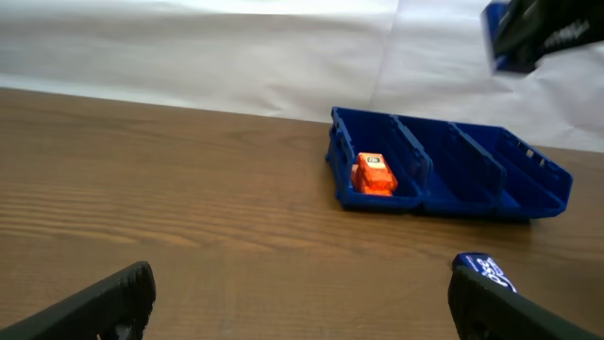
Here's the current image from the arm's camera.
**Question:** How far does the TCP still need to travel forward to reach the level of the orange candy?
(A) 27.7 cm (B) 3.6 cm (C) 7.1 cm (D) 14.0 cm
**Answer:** A

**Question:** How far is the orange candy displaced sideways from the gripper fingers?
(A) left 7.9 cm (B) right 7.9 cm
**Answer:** B

